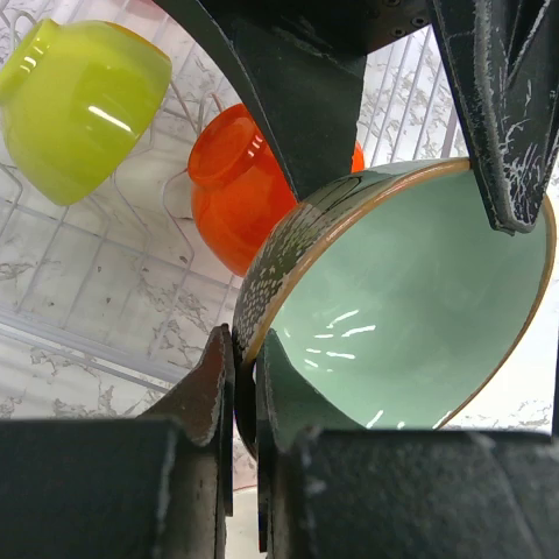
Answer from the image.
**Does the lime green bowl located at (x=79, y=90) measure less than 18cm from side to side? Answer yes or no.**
yes

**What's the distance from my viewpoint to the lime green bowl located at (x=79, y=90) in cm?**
23.1cm

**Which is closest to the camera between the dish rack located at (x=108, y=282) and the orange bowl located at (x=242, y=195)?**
the orange bowl

